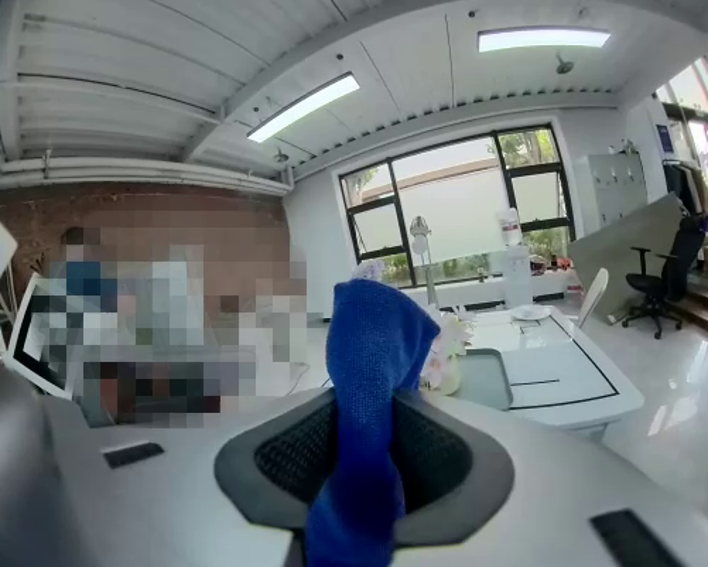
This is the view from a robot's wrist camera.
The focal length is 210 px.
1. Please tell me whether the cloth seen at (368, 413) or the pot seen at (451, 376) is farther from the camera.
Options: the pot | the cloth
the pot
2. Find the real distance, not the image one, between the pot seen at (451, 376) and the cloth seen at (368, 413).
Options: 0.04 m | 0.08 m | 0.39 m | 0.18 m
0.39 m
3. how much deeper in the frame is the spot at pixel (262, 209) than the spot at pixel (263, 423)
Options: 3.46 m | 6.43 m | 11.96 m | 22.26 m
3.46 m
